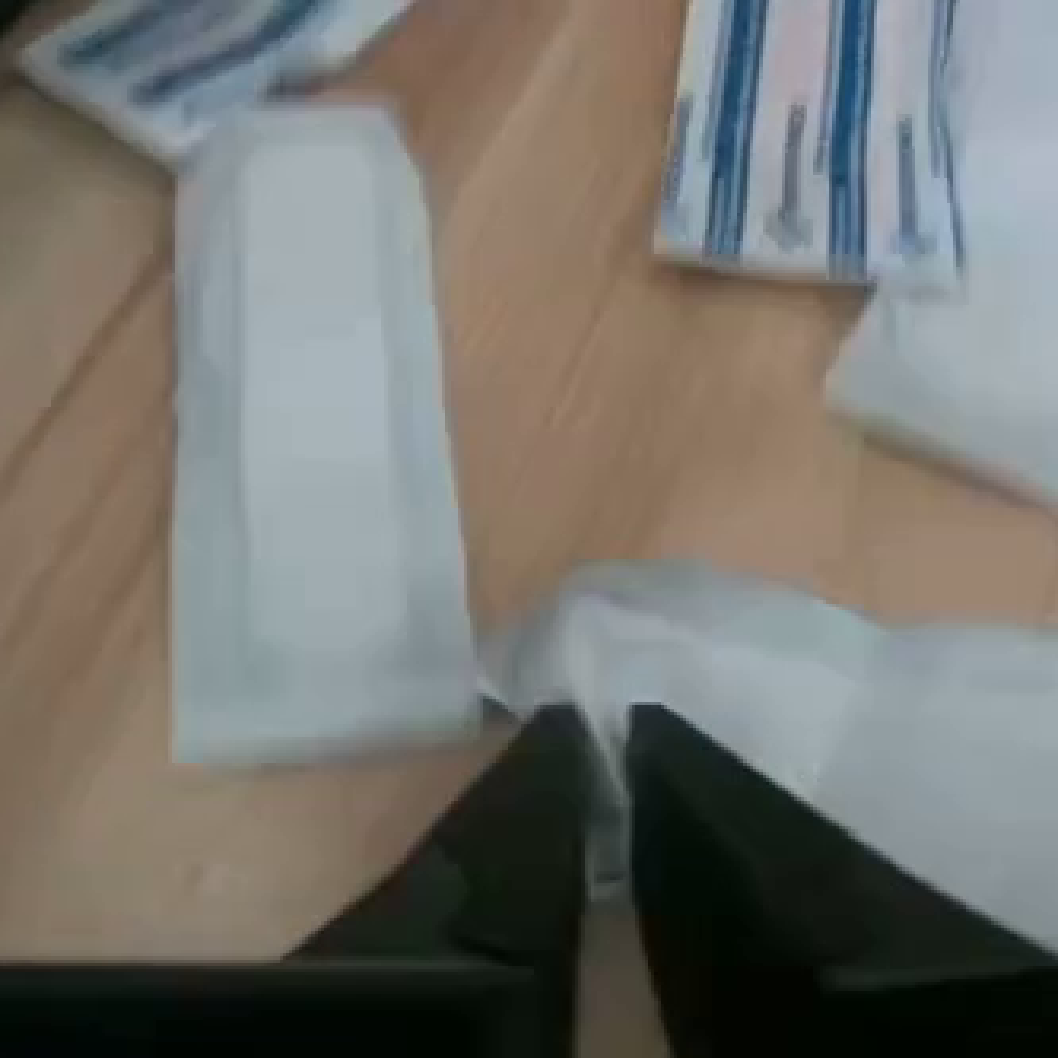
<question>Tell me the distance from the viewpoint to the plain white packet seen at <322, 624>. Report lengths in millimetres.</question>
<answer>Around 116 mm</answer>
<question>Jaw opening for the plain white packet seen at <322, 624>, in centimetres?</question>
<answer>Around 3 cm</answer>
